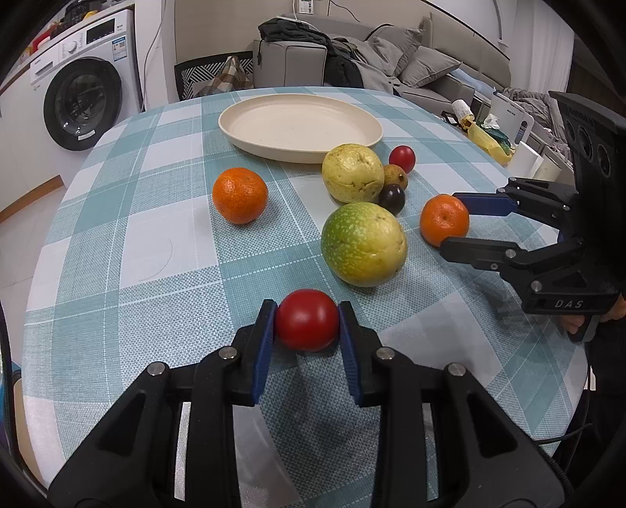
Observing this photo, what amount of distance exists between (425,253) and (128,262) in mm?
225

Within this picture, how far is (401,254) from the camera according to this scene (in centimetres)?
12.0

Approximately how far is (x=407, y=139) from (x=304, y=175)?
0.204 metres

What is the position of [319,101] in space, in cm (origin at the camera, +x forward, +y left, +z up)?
(32.2, -2.0, 22.0)

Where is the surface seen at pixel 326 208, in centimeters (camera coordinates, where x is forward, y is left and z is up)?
(19.3, -1.7, 2.9)

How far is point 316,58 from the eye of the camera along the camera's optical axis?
30.85 inches

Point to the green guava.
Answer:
(363, 243)

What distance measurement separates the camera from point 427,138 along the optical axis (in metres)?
0.336

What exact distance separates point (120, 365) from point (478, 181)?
1.392 feet

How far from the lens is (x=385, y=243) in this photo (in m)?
0.116

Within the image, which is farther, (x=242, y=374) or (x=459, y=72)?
(x=459, y=72)

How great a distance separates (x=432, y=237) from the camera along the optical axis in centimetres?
16.5

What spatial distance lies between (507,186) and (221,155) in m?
0.285

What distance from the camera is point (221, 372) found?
0.068 meters

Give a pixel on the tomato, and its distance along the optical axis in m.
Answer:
(306, 319), 0.103 m

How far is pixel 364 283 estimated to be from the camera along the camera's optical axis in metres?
0.126

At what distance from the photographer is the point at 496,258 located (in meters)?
0.112

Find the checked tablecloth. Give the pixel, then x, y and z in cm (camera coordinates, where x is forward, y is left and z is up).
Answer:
[129,250], at (14.7, 13.4, -0.5)

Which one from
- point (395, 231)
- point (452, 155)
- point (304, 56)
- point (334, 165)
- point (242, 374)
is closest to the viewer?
point (242, 374)

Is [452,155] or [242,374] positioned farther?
[452,155]
